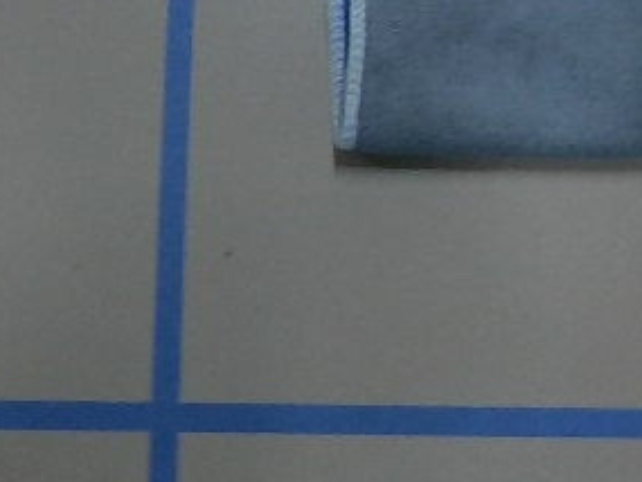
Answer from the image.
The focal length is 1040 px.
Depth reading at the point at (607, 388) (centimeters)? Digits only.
37
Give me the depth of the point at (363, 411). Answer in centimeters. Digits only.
37
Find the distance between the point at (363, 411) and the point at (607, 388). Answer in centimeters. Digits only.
9
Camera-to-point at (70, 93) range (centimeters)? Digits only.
38
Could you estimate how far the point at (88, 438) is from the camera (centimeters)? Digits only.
37
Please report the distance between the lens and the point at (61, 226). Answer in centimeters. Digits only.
38
